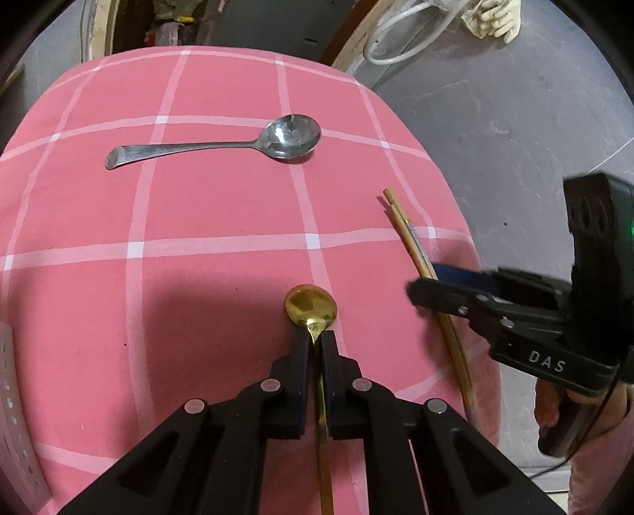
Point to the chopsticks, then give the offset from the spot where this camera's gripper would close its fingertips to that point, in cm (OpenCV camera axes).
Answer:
[410,242], offset (7.0, -5.9, 3.3)

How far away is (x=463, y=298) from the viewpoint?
118mm

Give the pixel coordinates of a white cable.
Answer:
(396, 44)

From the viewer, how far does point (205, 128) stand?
0.458 feet

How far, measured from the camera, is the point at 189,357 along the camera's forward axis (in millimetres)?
96

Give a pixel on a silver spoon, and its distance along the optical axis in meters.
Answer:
(291,137), 0.154 meters

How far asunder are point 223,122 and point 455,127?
59.9cm

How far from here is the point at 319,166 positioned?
17.0cm

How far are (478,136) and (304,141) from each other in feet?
1.79

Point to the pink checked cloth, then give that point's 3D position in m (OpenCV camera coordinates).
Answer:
(222, 206), at (-0.052, -0.040, 0.129)

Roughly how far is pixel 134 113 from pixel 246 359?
193mm

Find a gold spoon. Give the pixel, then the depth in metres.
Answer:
[311, 307], 0.124 metres

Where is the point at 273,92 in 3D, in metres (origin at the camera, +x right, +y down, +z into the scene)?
(-0.036, -0.166, 0.173)

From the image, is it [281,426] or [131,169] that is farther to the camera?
[131,169]

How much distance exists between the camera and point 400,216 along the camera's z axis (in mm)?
169

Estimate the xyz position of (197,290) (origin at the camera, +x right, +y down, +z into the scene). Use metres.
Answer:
(-0.056, 0.007, 0.109)

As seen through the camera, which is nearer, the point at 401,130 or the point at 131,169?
the point at 131,169

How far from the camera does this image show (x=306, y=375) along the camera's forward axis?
8.7cm

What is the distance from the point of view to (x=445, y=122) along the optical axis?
1.577ft

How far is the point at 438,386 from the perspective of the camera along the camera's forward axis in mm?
143

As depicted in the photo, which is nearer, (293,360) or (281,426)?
(281,426)

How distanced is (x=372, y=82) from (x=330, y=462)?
91.2 centimetres
